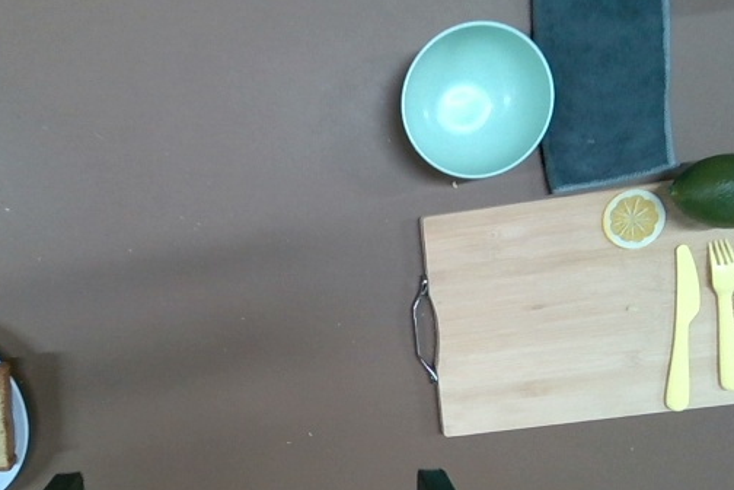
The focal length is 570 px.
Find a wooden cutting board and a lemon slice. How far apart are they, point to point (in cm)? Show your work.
Wooden cutting board: at (554, 317), depth ~ 57.1 cm
Lemon slice: at (634, 215), depth ~ 54.4 cm
Gap in the image plane ~ 12.1 cm
Depth gap = 57.1 - 54.4 = 2.7 cm
Total distance = sqrt(gap in the image plane**2 + depth gap**2) = sqrt(12.1**2 + 2.7**2) = 12.4 cm
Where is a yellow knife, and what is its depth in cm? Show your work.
Pixel: (686, 273)
Edge pixels: (678, 410), (690, 249)
Size in pixels = sqrt((690 - 678)**2 + (410 - 249)**2) = 161 px
Physical size ~ 16.9 cm
Distance = focal length * physical size / size in pixels = 570 * 16.9 / 161 = 59.8 cm
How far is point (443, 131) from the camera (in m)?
0.539
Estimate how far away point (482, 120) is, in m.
0.537
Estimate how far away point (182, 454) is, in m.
0.628
